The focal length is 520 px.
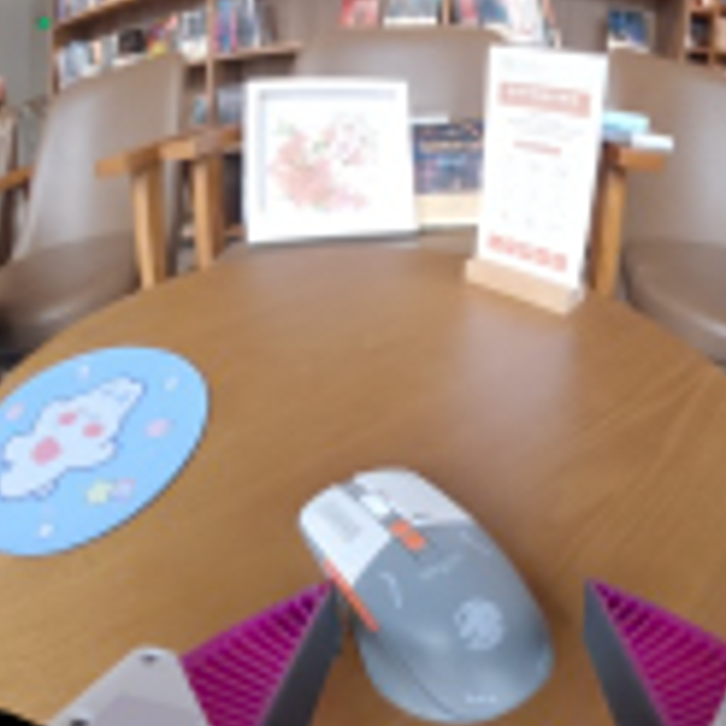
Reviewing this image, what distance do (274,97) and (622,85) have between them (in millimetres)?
683

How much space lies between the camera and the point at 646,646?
0.096 metres

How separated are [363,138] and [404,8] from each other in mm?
1079

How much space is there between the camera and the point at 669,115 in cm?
84.8

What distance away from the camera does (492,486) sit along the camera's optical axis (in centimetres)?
25.4

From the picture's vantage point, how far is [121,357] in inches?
14.97

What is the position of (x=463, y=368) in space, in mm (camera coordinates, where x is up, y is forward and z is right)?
(-4, 345, 67)

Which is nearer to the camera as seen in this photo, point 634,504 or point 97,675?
point 97,675

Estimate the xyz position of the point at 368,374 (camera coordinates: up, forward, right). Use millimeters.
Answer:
(-8, 344, 4)

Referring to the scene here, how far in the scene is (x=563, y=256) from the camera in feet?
1.306

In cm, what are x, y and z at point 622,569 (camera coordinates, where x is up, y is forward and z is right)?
(-9.5, 20.0, 11.5)

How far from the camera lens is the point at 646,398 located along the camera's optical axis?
305 mm

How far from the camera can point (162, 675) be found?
0.091 metres

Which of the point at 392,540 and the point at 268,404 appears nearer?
the point at 392,540

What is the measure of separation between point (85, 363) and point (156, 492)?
17.9cm

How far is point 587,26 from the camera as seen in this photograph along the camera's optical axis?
158.7 centimetres

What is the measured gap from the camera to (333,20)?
5.768ft

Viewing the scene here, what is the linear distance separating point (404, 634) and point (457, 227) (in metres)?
0.799

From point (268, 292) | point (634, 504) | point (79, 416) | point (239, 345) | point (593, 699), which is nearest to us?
point (593, 699)

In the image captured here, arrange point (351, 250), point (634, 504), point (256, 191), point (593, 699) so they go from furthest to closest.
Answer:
point (256, 191)
point (351, 250)
point (634, 504)
point (593, 699)

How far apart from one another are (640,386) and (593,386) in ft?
0.118

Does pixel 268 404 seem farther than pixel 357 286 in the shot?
No

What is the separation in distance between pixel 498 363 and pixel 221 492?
0.202 meters
